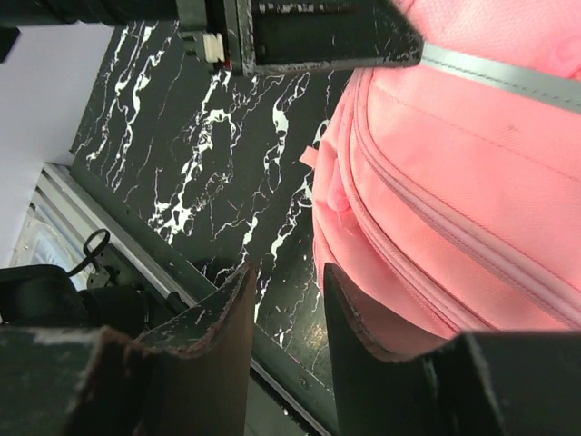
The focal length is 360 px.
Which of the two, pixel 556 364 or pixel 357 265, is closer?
pixel 556 364

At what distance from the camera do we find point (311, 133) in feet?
1.036

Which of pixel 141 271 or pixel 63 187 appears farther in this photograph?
pixel 63 187

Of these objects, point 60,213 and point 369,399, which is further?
point 60,213

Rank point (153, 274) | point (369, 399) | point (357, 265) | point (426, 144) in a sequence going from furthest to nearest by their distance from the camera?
point (153, 274)
point (357, 265)
point (426, 144)
point (369, 399)

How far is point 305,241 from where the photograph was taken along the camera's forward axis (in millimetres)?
312

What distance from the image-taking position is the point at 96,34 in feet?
1.611

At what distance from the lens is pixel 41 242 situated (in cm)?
53.1

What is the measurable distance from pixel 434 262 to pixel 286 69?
0.106 metres

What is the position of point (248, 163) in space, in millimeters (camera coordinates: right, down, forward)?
(-45, -58, 349)

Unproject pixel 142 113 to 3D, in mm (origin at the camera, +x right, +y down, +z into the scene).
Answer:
(-188, -135, 439)

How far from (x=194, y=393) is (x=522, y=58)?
0.512 ft

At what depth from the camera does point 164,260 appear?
1.332 ft

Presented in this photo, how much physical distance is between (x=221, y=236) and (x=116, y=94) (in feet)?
0.885

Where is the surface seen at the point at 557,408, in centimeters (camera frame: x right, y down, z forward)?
(2.4, 1.7, 3.2)

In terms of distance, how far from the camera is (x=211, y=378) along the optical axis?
71mm

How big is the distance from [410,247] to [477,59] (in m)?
0.084

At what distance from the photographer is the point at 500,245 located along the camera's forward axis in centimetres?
13.9

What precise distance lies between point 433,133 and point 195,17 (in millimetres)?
107

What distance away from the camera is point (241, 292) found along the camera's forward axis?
11.1cm

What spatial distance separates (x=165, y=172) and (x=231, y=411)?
0.364 metres

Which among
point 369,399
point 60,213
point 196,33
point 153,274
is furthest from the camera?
point 60,213

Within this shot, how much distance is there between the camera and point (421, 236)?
16.2 cm
